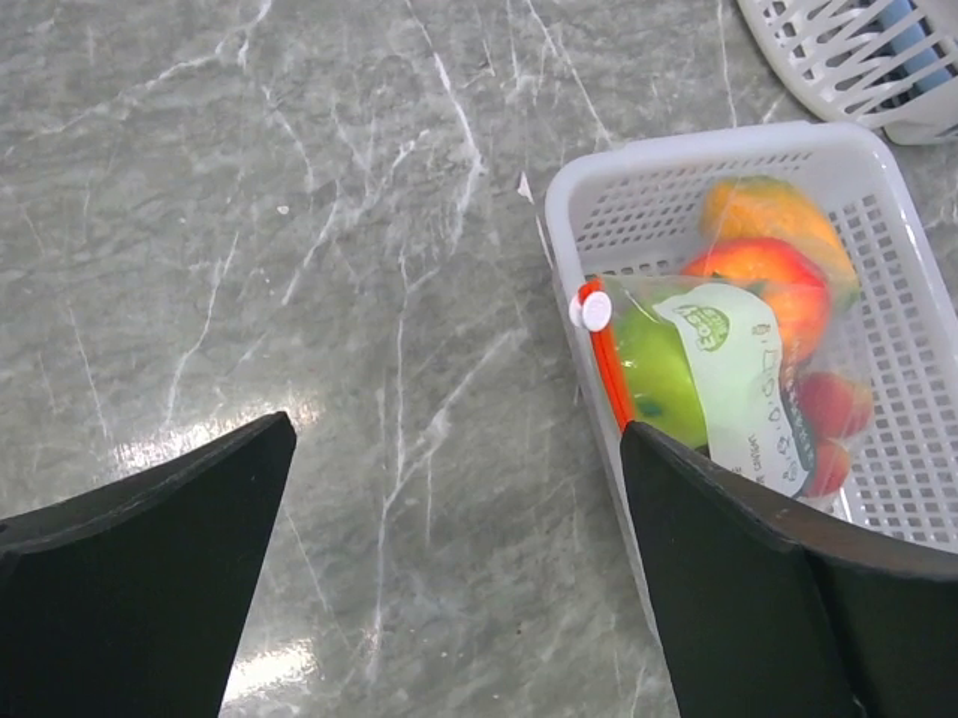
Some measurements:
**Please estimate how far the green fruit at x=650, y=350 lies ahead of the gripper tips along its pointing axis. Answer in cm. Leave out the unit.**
8.3

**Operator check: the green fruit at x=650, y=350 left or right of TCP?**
right

